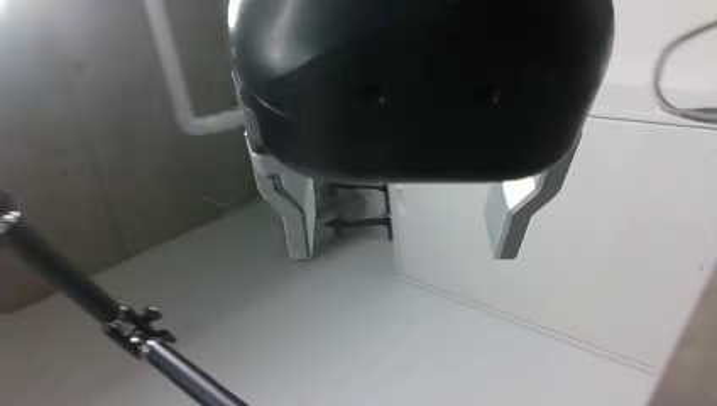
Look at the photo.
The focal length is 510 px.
- farther object (the surface at (158, 285) | the small clip near (136, 325)): the surface at (158, 285)
- depth to the surface at (457, 373): 1.5 meters
- the surface at (384, 222) camera distance: 2.2 meters
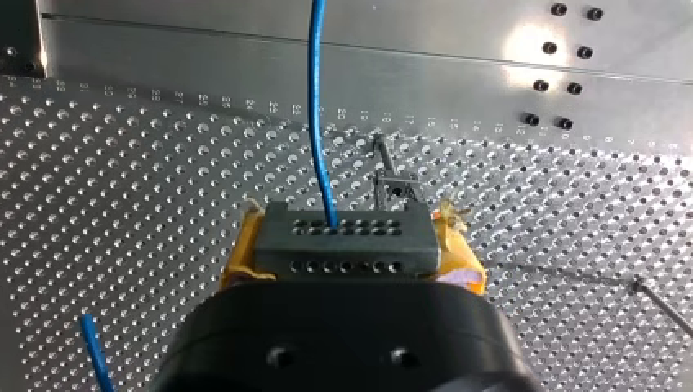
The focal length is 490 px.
- farther object (the perforated table near (123, 203) | the dark grey connector near (344, 231)): the perforated table
- depth to the clip-topped post near (386, 152): 0.4 meters
- the surface at (229, 216) camera distance: 0.5 meters
